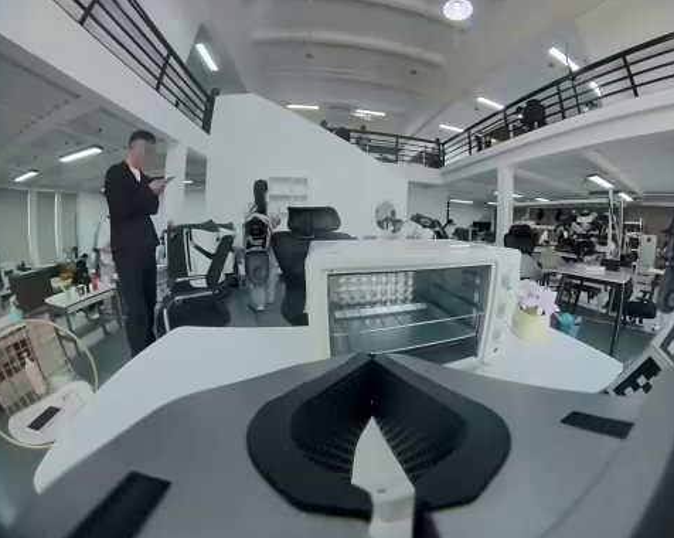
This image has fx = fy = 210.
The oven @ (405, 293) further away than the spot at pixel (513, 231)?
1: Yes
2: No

2

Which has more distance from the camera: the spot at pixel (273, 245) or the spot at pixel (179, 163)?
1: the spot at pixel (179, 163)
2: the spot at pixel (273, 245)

1

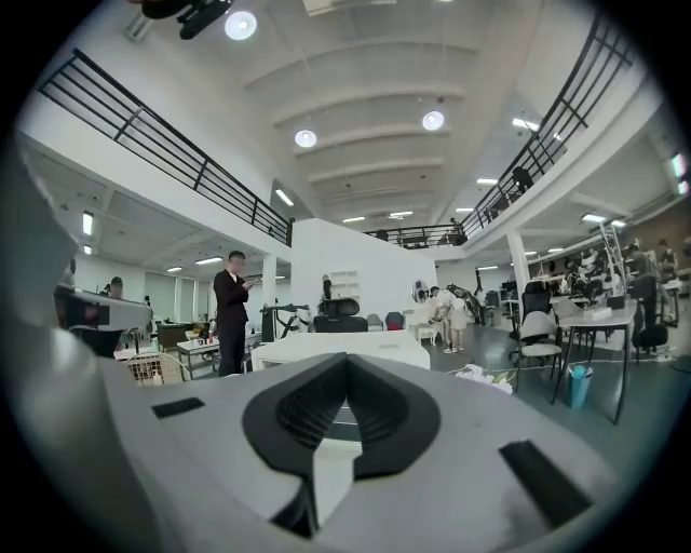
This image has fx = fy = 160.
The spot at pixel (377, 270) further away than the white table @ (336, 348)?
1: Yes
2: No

1

